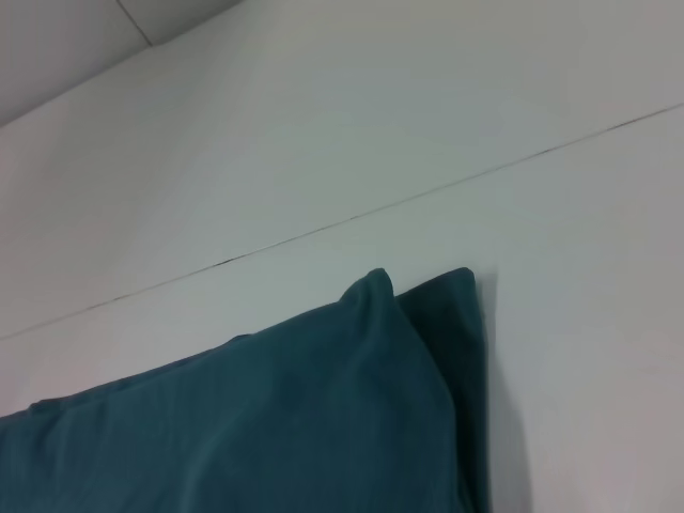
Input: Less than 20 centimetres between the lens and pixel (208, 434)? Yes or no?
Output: no
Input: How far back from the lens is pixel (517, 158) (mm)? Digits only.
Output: 413
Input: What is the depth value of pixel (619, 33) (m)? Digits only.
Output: 0.446
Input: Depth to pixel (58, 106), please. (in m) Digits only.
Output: 1.081
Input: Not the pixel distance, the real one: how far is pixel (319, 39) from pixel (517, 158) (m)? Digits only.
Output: 0.377
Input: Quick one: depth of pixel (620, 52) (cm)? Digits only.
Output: 43.2
